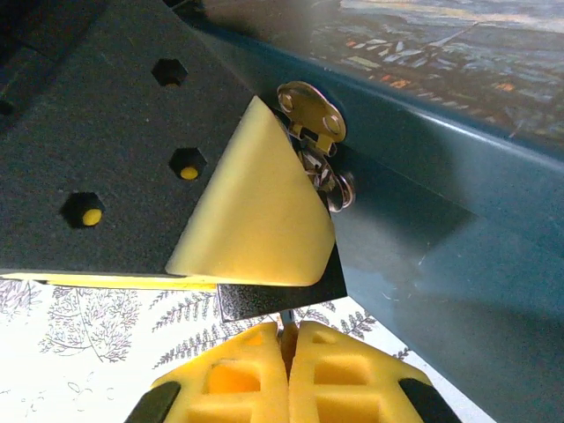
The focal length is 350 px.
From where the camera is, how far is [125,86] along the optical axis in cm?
5.5

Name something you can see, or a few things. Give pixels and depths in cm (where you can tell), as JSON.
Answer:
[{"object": "key", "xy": [286, 317]}, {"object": "padlock", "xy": [265, 300], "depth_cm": 7.8}, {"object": "brassy hasp", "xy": [310, 111], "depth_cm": 7.8}, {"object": "blue painted tin", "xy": [441, 229], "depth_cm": 7.6}]

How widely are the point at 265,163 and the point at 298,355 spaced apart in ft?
0.13

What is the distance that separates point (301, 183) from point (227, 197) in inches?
0.75

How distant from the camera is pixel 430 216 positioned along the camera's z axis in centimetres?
7.6

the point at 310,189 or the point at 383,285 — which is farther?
the point at 383,285

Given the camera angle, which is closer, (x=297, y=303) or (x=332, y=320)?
(x=297, y=303)

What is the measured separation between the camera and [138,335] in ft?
0.55

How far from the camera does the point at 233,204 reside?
57mm

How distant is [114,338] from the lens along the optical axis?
0.17m

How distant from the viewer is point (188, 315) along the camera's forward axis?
16.5cm

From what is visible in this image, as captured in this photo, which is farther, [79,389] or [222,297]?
[79,389]

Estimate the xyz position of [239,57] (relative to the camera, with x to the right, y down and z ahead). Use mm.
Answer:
(-12, -39, 88)

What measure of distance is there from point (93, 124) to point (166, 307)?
137mm

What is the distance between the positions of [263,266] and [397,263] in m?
0.05

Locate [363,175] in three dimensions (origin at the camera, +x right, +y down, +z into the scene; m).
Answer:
(0.019, -0.009, 0.085)

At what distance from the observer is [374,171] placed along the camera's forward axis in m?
0.08

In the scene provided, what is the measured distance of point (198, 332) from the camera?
15.8 centimetres
